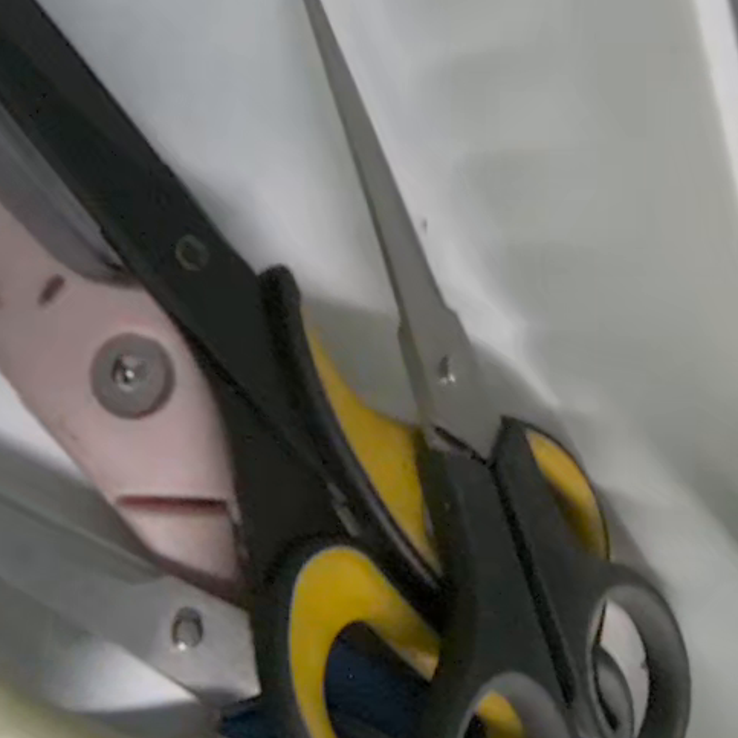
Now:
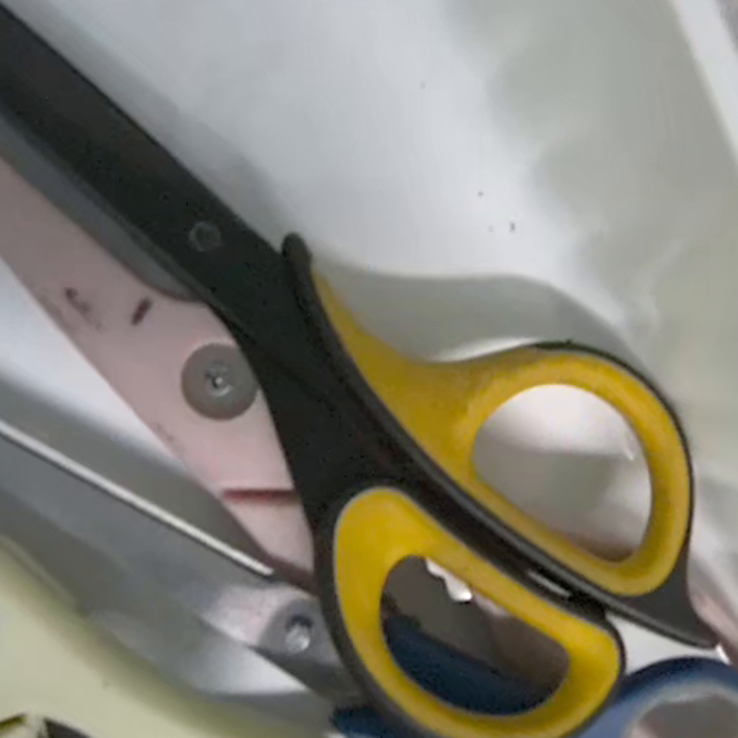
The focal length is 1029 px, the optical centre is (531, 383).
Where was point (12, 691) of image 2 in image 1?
out of view
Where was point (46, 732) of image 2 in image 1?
out of view
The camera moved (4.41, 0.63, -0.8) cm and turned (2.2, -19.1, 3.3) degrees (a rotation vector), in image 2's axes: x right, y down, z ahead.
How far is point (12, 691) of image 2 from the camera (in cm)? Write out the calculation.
Match in image 1: out of view, so can't triangulate
Depth by eye ≈ 15.4 cm
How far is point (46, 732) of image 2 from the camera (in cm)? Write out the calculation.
Match in image 1: out of view, so can't triangulate
Depth by eye ≈ 16.4 cm
